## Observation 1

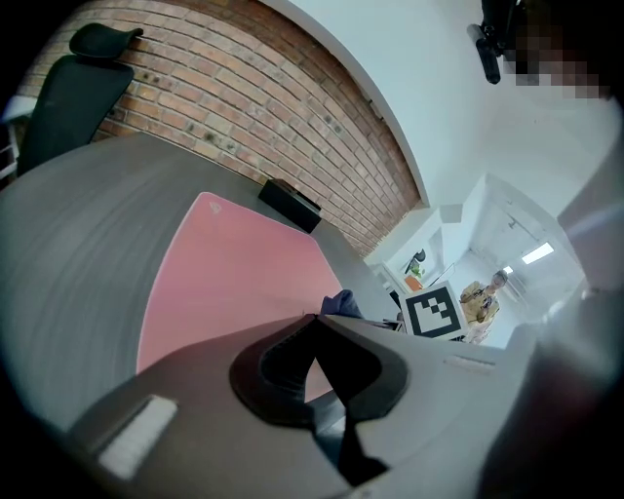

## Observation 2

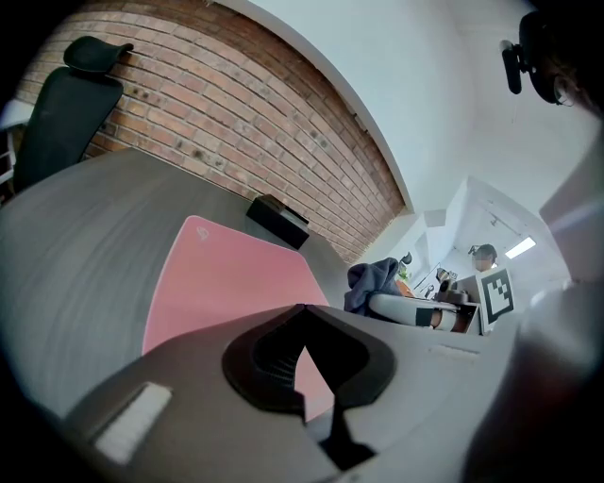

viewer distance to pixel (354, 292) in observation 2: 6 inches
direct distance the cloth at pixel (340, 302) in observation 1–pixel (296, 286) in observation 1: 4 inches
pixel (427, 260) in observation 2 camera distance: 100 inches
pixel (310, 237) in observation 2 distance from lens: 32 inches
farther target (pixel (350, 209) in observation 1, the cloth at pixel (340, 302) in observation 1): Pixel (350, 209) in observation 1
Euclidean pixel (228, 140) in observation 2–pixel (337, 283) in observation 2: 29 inches
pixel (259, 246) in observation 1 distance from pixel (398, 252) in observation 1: 54 inches
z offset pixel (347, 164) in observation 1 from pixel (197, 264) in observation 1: 22 inches
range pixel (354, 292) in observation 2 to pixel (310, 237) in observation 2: 26 inches
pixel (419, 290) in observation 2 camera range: 124 inches
